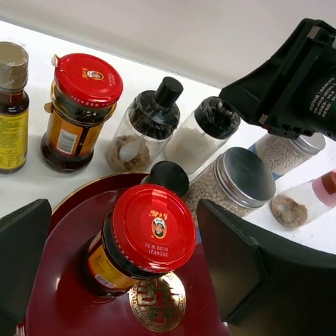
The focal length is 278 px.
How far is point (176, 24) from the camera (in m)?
0.51
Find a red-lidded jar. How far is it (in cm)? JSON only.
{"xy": [147, 231], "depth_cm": 19.3}
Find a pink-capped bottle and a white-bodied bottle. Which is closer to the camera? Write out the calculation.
Pink-capped bottle: pixel (314, 200), depth ≈ 40.4 cm
White-bodied bottle: pixel (201, 136), depth ≈ 36.7 cm
Depths: 36.7 < 40.4
Closer to the camera: white-bodied bottle
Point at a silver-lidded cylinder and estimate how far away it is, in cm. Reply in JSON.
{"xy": [233, 185], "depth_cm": 23.0}
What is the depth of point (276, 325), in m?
0.07
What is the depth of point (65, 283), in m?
0.28
